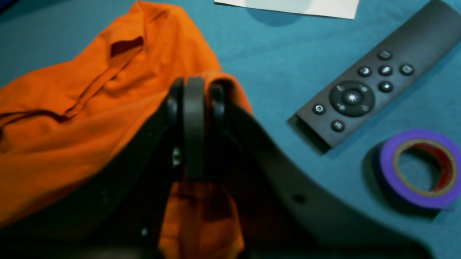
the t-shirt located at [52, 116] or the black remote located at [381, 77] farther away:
t-shirt
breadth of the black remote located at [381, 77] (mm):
40
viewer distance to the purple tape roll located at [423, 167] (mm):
169
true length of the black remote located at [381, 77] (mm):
152
